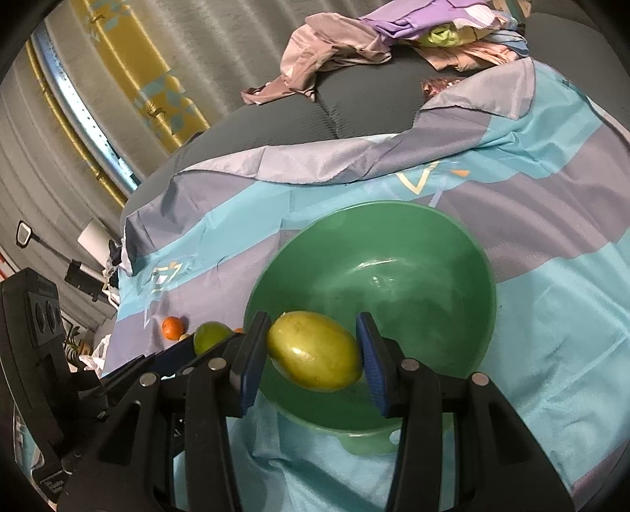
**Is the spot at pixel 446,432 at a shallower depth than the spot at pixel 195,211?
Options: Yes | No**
Yes

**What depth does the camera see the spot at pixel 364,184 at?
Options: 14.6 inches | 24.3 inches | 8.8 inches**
14.6 inches

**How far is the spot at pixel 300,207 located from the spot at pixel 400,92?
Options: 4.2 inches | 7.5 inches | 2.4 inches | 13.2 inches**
13.2 inches

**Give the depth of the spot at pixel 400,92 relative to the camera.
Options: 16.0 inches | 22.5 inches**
16.0 inches

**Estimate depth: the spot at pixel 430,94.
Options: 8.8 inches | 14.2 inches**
14.2 inches

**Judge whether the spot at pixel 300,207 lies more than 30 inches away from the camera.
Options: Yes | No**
No

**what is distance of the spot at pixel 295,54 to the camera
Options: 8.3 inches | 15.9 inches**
15.9 inches

